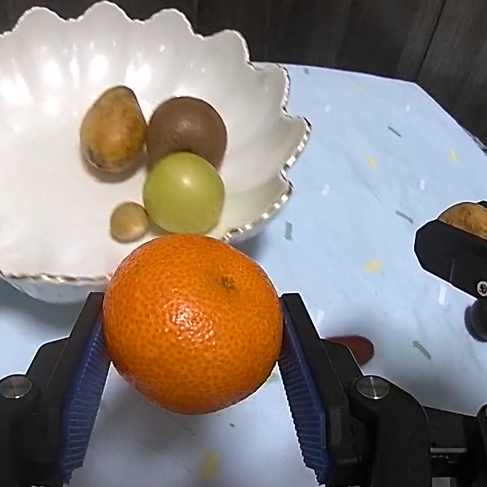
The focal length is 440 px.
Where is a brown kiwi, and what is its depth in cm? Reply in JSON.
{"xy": [186, 130], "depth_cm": 27.8}
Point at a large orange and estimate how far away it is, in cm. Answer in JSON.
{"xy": [193, 323], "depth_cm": 9.2}
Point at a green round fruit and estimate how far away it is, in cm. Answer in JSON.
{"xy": [182, 193], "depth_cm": 24.7}
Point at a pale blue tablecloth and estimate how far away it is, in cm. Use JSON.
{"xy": [372, 163], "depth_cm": 35.4}
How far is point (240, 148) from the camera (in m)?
0.315
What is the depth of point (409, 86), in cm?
45.7
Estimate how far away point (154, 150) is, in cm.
28.4
